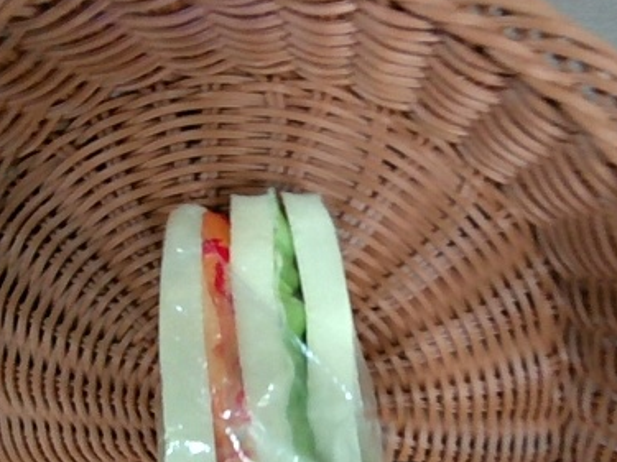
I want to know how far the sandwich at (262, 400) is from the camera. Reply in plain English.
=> The depth at the sandwich at (262, 400) is 15.0 centimetres.
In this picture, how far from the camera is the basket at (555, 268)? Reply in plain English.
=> The estimated depth of the basket at (555, 268) from the camera is 20.1 centimetres.
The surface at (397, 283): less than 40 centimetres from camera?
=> Yes.
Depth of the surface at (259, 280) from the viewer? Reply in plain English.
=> The distance from the camera to the surface at (259, 280) is 16.7 centimetres.
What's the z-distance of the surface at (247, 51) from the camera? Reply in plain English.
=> The surface at (247, 51) appears at a camera distance of 18.2 centimetres.
